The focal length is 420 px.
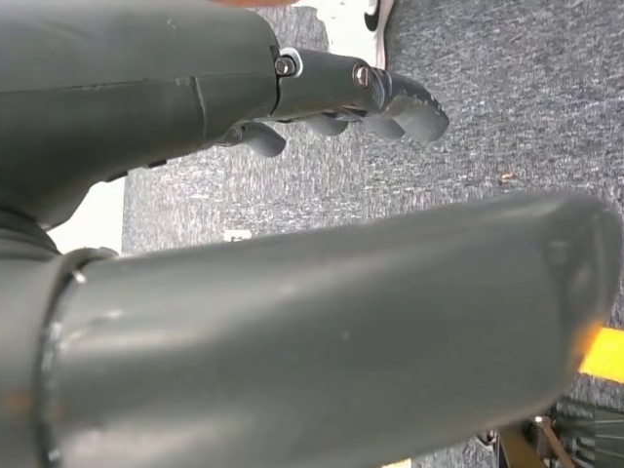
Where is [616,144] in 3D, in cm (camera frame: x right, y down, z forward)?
(23.6, -6.9, 32.4)

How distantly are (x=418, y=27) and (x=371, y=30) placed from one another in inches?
1.89

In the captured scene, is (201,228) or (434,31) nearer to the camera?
(434,31)

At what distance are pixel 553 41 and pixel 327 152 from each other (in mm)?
256

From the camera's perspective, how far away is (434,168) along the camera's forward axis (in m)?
0.426

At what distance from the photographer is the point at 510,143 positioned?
37.6cm

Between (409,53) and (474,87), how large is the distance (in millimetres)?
84

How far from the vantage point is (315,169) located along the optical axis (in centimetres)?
53.1

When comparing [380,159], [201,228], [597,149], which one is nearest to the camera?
[597,149]

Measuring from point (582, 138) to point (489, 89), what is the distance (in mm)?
92

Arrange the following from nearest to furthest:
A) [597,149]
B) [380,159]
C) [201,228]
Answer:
[597,149]
[380,159]
[201,228]

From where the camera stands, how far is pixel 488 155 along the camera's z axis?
389 millimetres

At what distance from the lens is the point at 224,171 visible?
0.653 m

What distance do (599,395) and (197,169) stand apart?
1.999ft

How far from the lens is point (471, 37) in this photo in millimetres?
396

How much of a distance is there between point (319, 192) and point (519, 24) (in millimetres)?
270

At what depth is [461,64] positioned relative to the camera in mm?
404

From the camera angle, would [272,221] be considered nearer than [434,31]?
No

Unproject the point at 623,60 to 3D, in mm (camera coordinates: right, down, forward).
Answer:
(238, -132, 319)

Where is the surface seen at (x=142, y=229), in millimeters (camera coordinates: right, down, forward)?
(-338, -9, 845)

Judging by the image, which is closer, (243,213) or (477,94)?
(477,94)

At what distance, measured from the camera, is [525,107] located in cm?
36.7

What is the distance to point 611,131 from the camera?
1.070 feet
